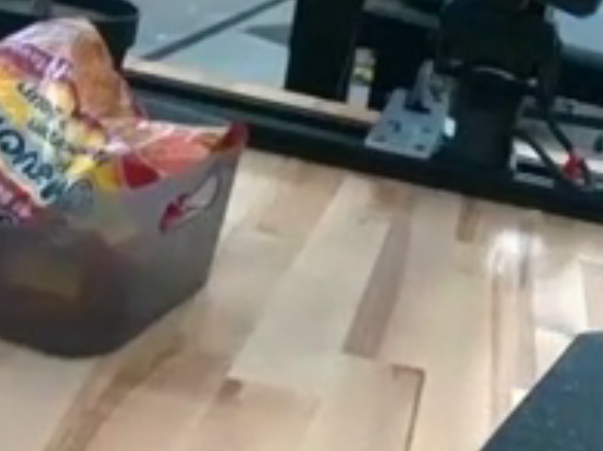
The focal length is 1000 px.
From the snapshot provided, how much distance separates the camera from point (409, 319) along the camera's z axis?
1.807ft

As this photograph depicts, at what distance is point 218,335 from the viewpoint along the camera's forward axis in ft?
1.667

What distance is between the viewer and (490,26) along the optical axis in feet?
2.303

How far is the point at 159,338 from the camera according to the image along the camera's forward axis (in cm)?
49.8

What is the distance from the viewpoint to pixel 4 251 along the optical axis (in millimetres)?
467

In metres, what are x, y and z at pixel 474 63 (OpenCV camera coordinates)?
(0.127, -0.119, 0.722)

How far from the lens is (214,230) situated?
0.541 m

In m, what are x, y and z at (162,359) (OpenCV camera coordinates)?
(-0.059, 0.060, 0.481)

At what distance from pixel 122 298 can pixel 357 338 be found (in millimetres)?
117

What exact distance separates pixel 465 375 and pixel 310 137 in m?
0.312

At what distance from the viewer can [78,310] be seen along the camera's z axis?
1.539 feet

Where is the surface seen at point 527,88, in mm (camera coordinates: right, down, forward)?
(167, -102, 726)

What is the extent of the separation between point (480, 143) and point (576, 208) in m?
0.089

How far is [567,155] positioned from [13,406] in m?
0.488

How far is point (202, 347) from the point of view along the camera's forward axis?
0.496 m

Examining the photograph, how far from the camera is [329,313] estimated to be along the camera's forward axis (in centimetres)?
54.3
